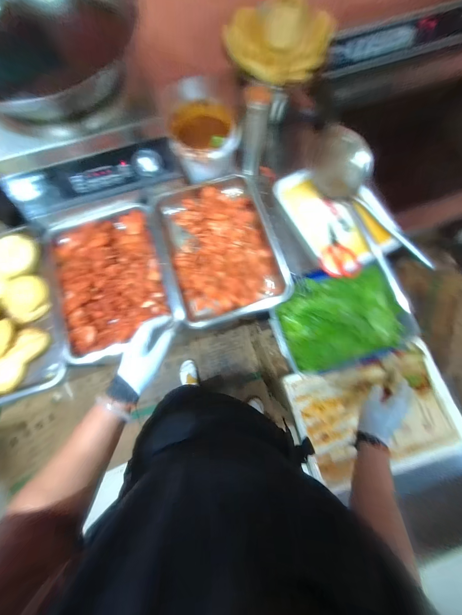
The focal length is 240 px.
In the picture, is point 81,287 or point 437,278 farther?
point 437,278

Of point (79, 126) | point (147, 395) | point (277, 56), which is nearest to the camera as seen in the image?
point (79, 126)

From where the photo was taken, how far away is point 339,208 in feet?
2.36

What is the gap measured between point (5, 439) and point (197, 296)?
1991mm

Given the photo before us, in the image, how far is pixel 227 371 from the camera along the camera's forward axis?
4.894 ft

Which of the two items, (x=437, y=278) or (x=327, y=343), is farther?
(x=437, y=278)

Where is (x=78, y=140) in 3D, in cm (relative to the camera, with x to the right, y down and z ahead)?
(-40.0, -43.9, 61.6)

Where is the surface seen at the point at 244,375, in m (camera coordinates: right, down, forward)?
(0.082, 0.425, 1.460)

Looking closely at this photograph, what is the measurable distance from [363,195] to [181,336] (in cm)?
115.6

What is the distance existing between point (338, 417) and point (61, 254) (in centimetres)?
95.2

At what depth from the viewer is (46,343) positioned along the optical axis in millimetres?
633

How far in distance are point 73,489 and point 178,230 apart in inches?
23.81

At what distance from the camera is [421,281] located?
62.83 inches

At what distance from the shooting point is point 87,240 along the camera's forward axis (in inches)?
26.70

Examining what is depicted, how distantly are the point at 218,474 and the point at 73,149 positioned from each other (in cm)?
81.4

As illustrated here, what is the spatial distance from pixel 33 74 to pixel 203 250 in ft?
2.52

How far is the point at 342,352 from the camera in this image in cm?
66.6

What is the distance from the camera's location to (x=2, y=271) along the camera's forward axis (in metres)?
0.66

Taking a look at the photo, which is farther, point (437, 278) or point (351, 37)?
point (437, 278)

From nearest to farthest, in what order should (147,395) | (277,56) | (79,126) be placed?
(79,126)
(277,56)
(147,395)

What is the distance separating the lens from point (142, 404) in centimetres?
143.1

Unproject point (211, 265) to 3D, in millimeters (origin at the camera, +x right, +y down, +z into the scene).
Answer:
(-54, -116, 649)

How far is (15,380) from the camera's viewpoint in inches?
24.34
